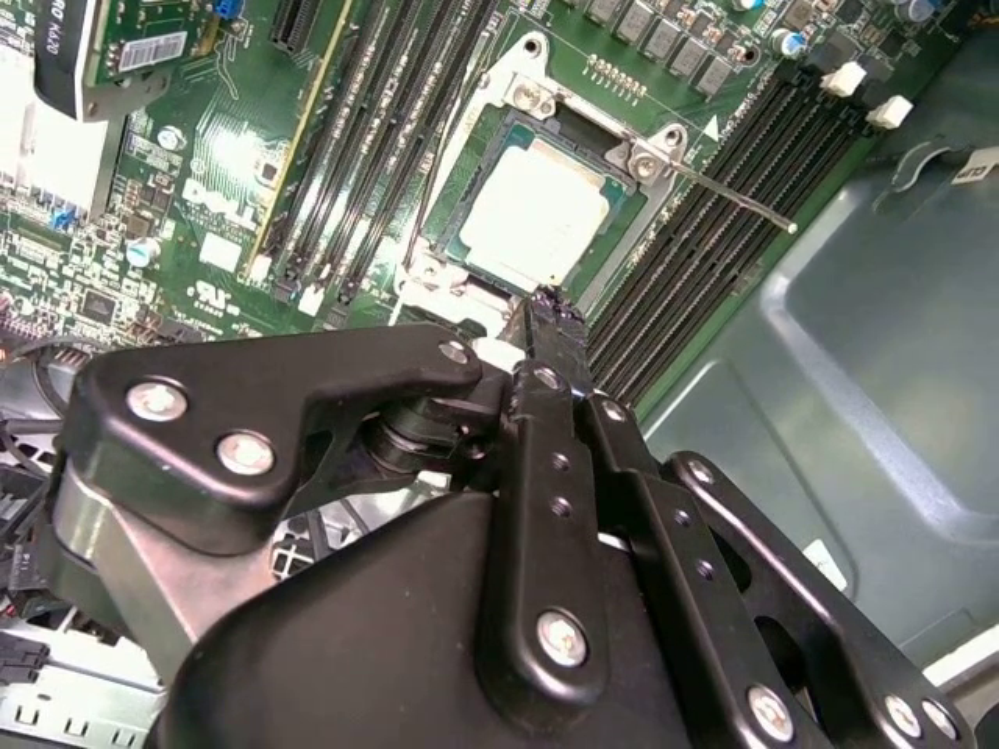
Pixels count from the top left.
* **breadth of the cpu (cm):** 4.4
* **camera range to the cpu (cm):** 21.4
